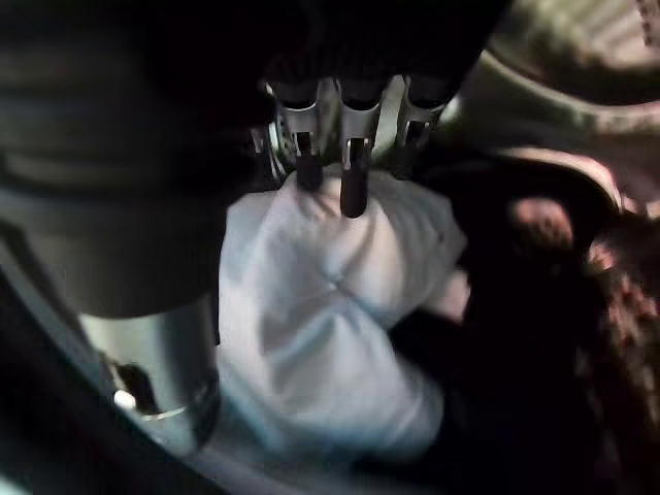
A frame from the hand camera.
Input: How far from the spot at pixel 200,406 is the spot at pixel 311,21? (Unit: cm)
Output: Roughly 8.8 cm.
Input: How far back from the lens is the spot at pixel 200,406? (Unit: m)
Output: It's roughly 0.085 m from the lens.
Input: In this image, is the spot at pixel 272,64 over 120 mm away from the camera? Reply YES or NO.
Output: NO.
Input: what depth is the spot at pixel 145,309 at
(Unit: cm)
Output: Maybe 6.5 cm.
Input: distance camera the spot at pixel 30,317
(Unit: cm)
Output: 12.6 cm.
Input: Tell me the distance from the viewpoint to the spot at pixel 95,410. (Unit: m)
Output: 0.122 m.
